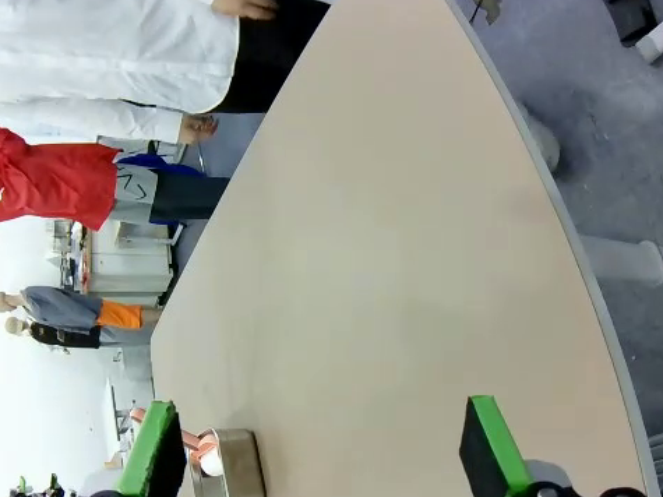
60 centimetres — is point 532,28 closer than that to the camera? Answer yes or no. no
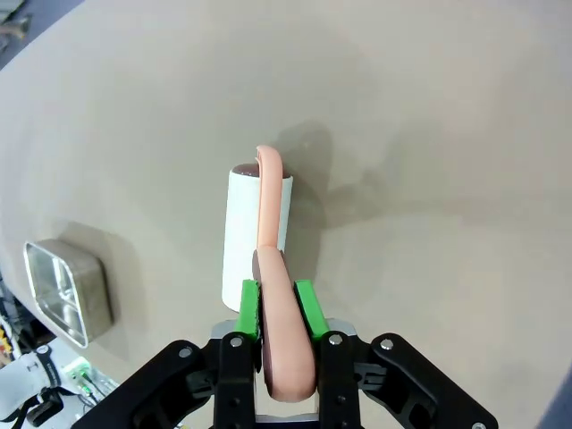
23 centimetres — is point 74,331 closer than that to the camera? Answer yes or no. no
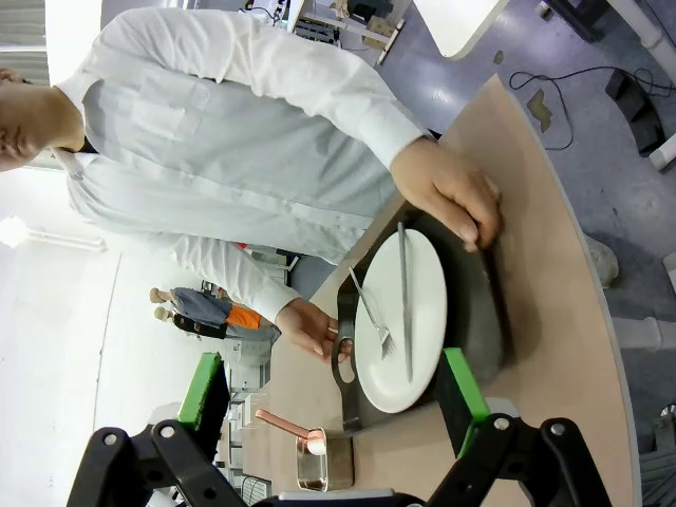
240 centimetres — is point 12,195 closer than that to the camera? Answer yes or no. no
